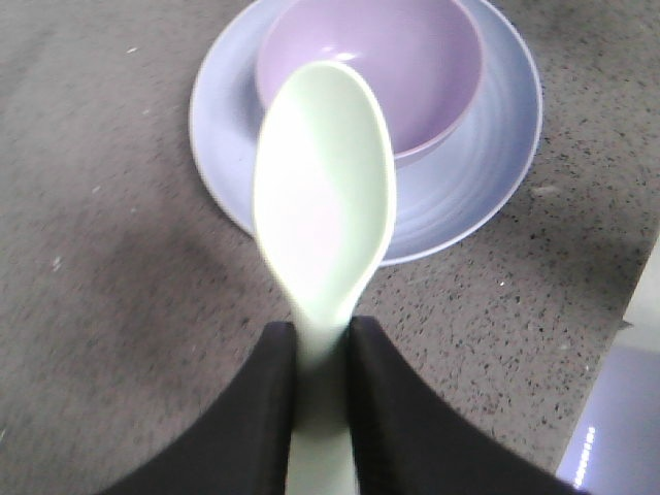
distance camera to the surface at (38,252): 34.6 cm.
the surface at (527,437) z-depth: 27.4 cm.
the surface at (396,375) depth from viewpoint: 8.9 cm.
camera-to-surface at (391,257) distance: 28.9 cm.
